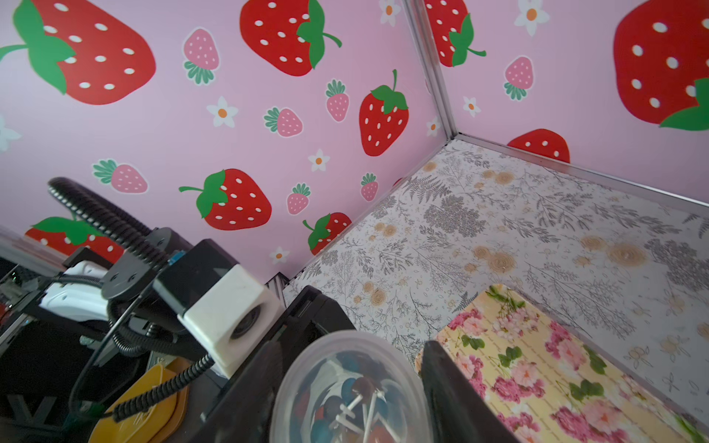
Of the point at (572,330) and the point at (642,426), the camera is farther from the point at (572,330).
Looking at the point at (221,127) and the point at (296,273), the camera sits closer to the point at (221,127).
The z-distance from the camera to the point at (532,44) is 46.8 cm.
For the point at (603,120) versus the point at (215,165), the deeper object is the point at (215,165).
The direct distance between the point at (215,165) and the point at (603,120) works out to 81.3 cm.
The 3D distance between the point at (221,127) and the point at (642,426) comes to 83.0 cm.
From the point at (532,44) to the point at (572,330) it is 47.4 cm.
